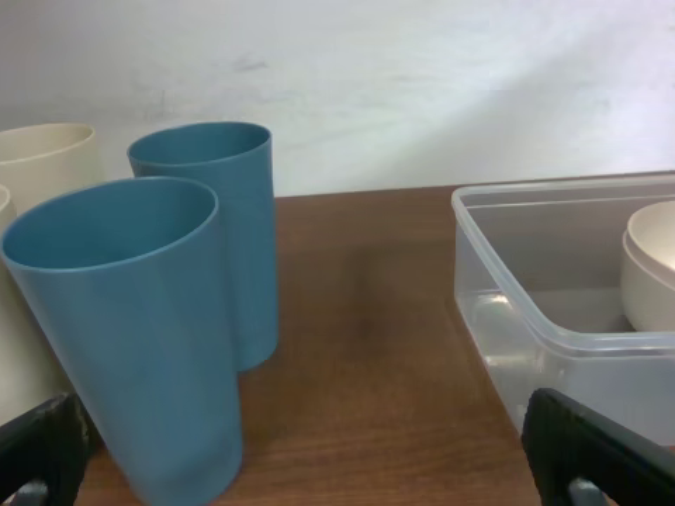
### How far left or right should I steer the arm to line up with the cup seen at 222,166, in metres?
0.05 m to the left

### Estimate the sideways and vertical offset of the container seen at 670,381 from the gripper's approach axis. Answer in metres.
0.18 m to the right; 0.09 m down

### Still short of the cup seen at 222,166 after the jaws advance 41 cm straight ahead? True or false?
false

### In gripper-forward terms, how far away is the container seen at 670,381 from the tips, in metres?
0.11 m

